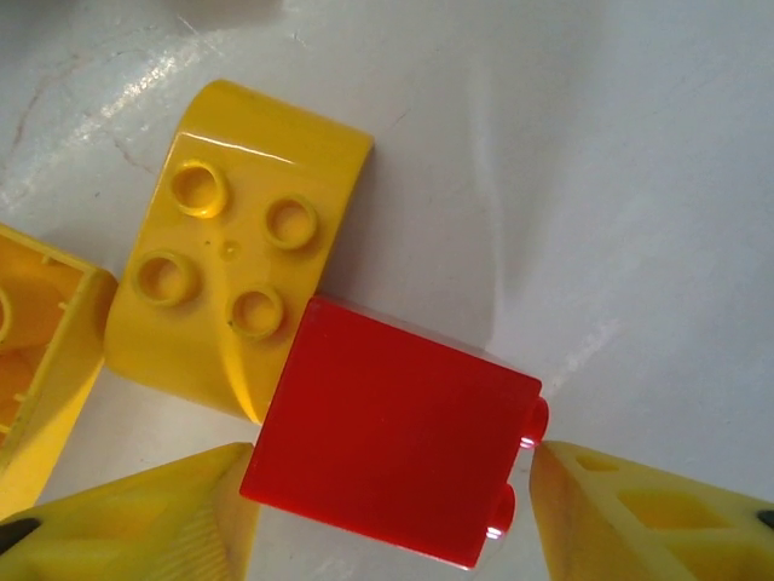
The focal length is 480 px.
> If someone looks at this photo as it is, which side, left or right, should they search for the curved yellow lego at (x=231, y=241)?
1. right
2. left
2
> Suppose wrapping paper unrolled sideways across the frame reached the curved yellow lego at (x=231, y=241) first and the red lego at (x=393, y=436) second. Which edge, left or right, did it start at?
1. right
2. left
2
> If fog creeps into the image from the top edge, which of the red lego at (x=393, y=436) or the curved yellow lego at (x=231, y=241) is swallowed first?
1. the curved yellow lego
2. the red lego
1
